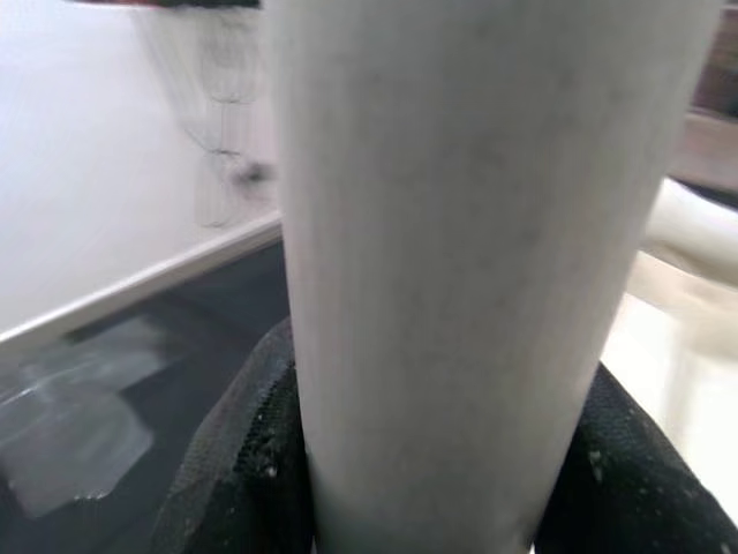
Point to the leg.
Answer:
(484, 264)

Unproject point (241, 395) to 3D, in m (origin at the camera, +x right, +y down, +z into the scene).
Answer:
(-0.016, 0.016, 0.063)

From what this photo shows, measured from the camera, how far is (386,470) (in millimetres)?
54

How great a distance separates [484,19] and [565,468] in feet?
0.176

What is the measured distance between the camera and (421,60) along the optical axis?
0.125 feet

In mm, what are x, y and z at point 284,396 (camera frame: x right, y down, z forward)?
(-10, 16, 61)

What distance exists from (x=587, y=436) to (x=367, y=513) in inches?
1.15

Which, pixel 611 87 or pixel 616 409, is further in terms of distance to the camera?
pixel 616 409

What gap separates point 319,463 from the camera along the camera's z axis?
0.198 feet

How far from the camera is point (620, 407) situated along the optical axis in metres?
0.061

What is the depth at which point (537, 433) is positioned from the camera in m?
0.053

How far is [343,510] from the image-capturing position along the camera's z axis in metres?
0.060

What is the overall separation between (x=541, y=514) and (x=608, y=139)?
49mm

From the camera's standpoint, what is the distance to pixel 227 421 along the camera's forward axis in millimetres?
60

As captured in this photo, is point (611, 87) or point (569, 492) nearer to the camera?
point (611, 87)

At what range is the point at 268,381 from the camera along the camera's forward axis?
62mm
